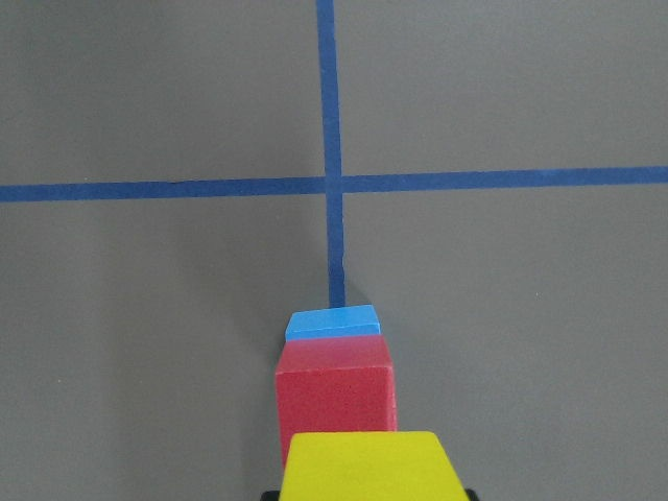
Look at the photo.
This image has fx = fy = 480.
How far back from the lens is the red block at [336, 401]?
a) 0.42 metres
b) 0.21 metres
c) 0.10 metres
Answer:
b
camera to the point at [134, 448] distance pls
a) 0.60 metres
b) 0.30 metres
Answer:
b
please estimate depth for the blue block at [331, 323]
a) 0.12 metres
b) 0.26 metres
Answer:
b
